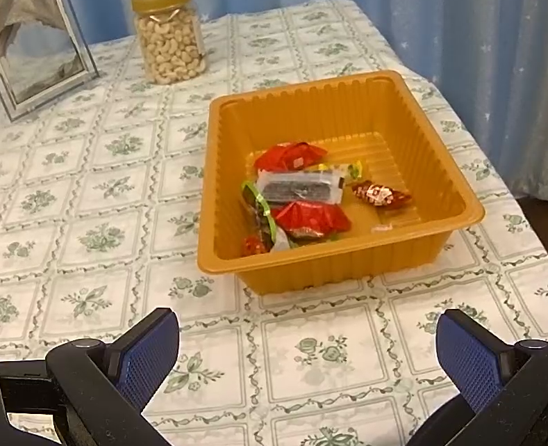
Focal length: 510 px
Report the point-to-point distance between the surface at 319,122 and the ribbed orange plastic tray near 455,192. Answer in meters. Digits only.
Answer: 0.225
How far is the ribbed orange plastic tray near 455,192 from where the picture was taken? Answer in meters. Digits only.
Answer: 0.390
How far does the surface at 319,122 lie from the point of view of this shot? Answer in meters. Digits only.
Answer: 0.575
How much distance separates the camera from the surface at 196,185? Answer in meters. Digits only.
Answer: 0.559
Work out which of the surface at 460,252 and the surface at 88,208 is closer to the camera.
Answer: surface at 460,252
